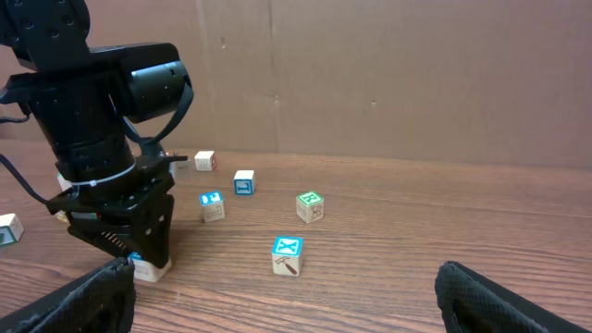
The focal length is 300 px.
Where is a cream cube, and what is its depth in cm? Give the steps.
Pixel: (309, 200)
Edges: (309, 191), (309, 222)
Size in pixels = 222 - 191 = 31 px
True size ≈ 4.3 cm
Depth = focal length * true size / size in pixels = 300 * 4.3 / 31 = 41.6 cm
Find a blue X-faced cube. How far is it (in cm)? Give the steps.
Pixel: (245, 175)
Edges: (244, 170), (244, 194)
Size in pixels = 194 - 170 = 24 px
True size ≈ 3.9 cm
Depth = focal length * true size / size in pixels = 300 * 3.9 / 24 = 48.8 cm
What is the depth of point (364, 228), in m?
0.41
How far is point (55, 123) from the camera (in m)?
0.24
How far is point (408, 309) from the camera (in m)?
0.29
